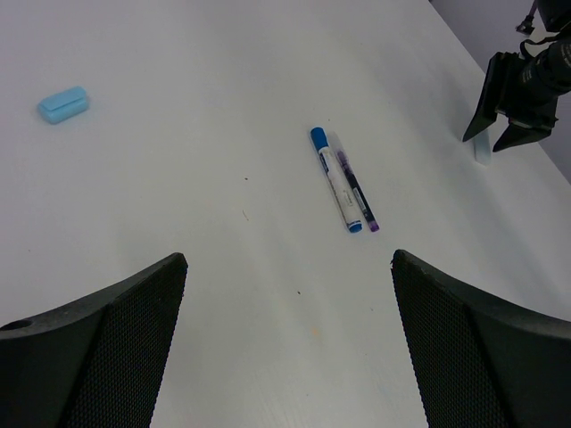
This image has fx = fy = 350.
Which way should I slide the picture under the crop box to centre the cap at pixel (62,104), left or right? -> Right
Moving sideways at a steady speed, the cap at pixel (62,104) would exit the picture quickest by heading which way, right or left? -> Left
